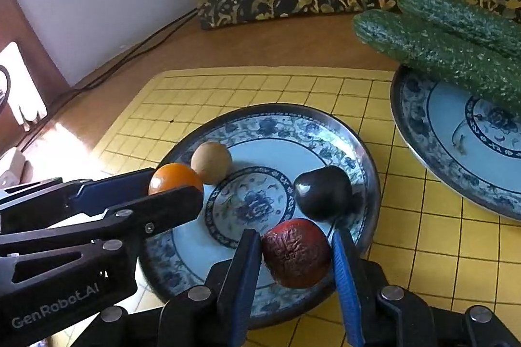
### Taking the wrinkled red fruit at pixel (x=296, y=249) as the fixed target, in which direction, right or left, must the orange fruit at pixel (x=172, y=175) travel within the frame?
Right

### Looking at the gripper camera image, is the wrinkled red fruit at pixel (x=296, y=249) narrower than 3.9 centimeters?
Yes

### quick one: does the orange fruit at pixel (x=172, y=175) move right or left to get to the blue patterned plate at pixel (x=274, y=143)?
Right

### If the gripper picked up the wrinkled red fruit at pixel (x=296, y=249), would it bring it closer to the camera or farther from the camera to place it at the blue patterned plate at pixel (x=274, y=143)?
Farther

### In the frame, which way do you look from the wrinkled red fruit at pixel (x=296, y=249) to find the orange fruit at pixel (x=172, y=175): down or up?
Up

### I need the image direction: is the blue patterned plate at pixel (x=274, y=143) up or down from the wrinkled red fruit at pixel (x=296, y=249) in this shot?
Up

